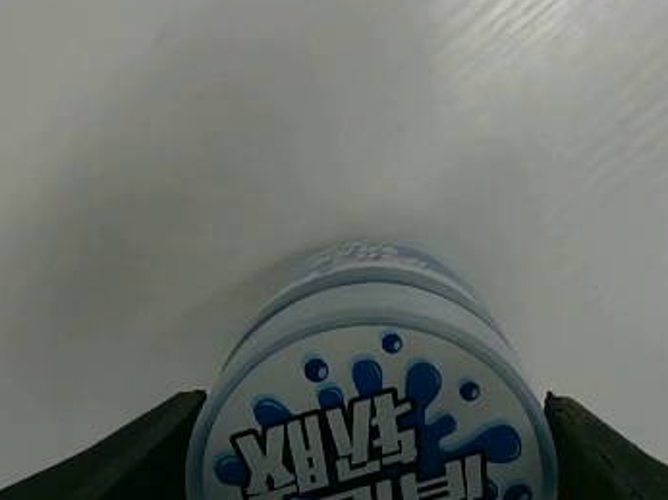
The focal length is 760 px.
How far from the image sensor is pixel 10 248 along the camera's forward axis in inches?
8.71

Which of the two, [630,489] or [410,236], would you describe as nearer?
[630,489]

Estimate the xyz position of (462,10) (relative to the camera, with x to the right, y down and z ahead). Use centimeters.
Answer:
(3.3, -6.0, 19.4)

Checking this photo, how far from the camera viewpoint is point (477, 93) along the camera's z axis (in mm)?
199

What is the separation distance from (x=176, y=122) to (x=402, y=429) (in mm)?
120

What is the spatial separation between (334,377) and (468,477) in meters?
0.028

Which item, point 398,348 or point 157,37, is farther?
point 157,37

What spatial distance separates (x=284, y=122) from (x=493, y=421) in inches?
4.44

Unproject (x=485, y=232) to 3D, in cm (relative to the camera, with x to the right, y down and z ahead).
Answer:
(4.2, -0.5, 20.8)

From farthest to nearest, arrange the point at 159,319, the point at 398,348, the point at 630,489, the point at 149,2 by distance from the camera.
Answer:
1. the point at 159,319
2. the point at 149,2
3. the point at 398,348
4. the point at 630,489

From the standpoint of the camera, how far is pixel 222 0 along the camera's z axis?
0.199 m

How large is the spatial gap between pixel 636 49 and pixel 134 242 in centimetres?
14.4

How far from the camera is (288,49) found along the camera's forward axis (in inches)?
7.89

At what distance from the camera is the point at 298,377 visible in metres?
0.119

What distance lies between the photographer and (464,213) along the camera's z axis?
207 millimetres

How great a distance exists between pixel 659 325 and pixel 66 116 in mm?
173

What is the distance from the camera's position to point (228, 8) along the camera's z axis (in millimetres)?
200

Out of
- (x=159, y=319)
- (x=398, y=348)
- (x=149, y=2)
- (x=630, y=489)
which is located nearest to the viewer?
(x=630, y=489)

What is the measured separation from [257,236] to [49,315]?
6.6cm

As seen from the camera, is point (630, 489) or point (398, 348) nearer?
point (630, 489)

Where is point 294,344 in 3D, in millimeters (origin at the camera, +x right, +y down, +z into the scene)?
(-6, 15, 119)

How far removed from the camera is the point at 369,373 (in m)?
0.118

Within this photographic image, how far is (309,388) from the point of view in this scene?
119mm
